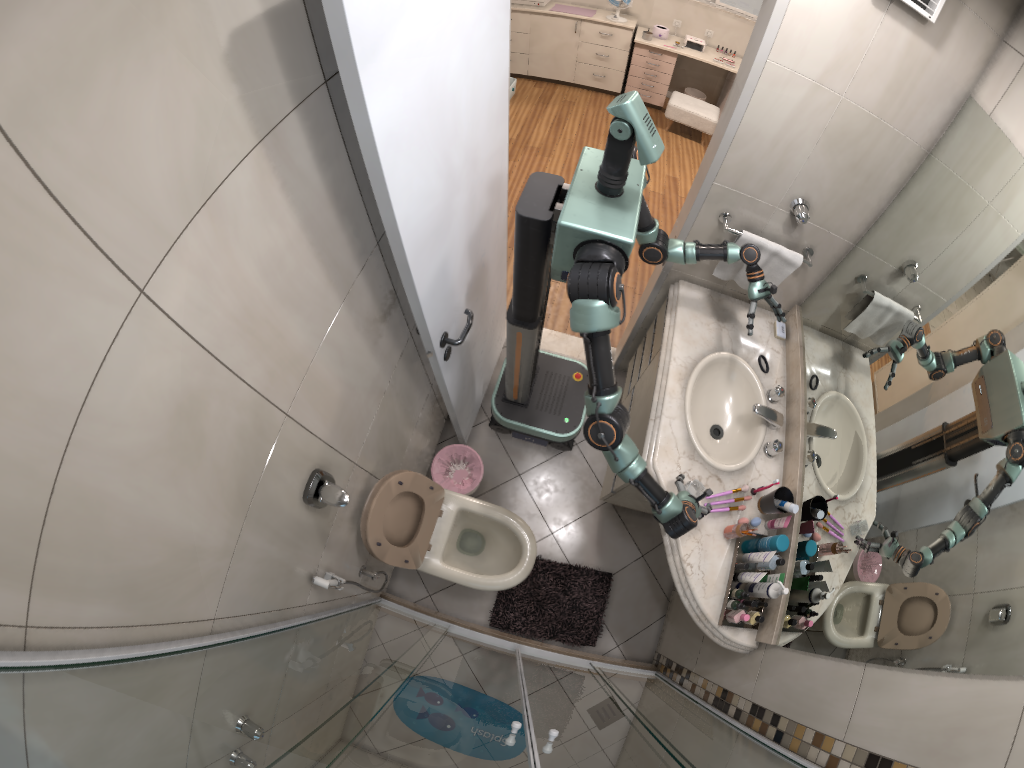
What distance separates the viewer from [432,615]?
5.730 ft

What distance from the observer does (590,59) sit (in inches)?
129.56

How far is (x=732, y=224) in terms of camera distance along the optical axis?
4.010 feet

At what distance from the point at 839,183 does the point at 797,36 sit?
1.588 feet

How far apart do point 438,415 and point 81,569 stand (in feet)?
5.78

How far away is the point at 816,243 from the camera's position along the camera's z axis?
1.13m

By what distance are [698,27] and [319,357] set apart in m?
4.63

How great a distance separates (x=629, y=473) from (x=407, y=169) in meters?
0.80

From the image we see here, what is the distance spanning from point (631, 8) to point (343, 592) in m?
5.11

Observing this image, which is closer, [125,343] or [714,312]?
[125,343]

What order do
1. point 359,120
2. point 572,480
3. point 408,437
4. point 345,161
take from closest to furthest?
1. point 359,120
2. point 345,161
3. point 408,437
4. point 572,480

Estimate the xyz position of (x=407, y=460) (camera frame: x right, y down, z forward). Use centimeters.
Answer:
(-44.4, 32.5, 173.3)

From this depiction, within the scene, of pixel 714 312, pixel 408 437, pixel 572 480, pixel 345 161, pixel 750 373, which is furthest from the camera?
pixel 572 480

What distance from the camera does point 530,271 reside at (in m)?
1.12

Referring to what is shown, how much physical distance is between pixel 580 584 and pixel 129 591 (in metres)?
1.88

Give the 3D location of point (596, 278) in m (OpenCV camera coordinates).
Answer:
(0.169, -0.210, 0.812)

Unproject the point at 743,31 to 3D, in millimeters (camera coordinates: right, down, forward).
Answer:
(2294, -3493, 2681)

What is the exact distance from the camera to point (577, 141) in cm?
325.2

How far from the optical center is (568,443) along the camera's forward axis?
6.855ft

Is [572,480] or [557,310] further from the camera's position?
[557,310]

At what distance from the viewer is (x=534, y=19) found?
118.84 inches

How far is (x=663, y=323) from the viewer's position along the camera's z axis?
5.328 feet

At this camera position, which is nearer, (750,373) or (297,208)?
(297,208)
